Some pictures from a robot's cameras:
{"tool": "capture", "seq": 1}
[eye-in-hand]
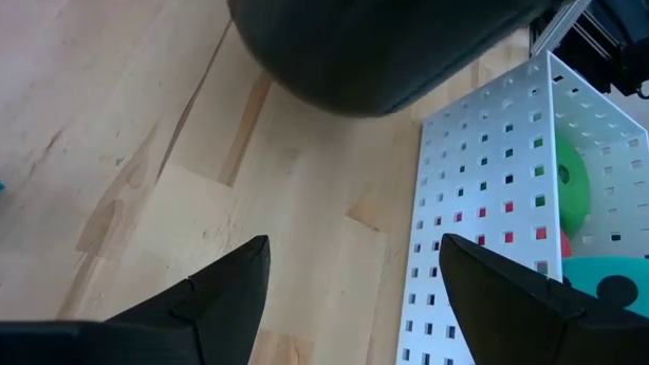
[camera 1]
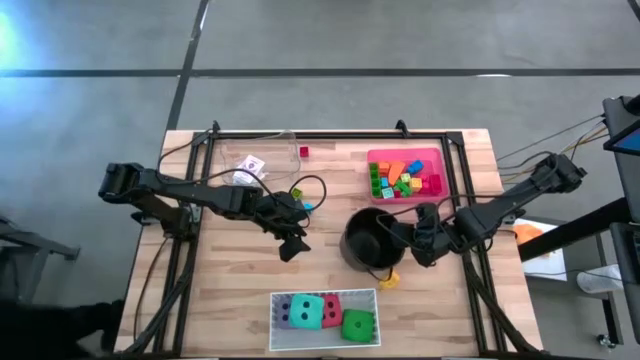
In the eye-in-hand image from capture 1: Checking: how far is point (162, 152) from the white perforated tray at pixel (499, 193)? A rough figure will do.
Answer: 22 cm
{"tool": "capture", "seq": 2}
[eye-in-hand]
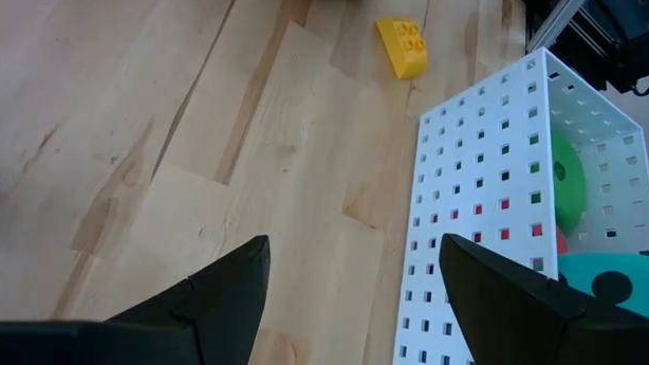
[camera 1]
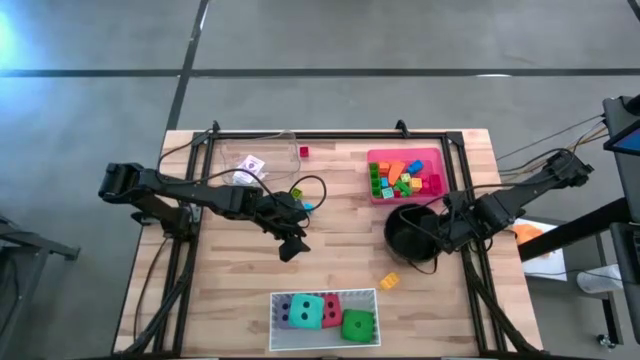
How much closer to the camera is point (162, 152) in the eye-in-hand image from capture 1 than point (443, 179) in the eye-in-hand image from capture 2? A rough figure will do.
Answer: 6 cm
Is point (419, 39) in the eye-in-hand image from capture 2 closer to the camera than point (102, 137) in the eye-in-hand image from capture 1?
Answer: No
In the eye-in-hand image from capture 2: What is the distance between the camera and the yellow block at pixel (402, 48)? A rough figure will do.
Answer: 32 cm
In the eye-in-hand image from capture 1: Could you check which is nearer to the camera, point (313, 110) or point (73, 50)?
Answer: Point (73, 50)
